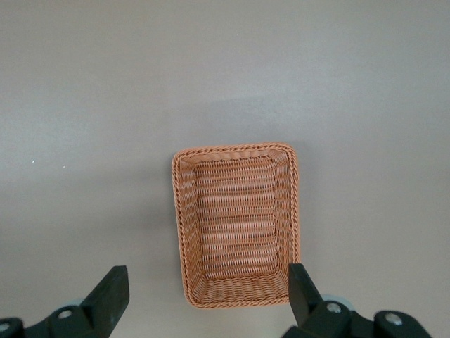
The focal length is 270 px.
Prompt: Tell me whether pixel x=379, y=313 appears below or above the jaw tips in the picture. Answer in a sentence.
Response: Pixel x=379, y=313 appears below the jaw tips in the picture.

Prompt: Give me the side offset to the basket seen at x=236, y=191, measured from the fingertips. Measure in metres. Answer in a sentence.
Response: The horizontal offset in the image from the tool tip to the basket seen at x=236, y=191 is 0.037 m to the right.

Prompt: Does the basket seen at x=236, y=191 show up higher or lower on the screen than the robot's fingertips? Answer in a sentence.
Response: The basket seen at x=236, y=191 is higher in the frame.

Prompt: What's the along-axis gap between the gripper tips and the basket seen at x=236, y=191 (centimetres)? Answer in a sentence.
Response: The approach-axis offset between the TCP and the basket seen at x=236, y=191 is 42.8 cm.

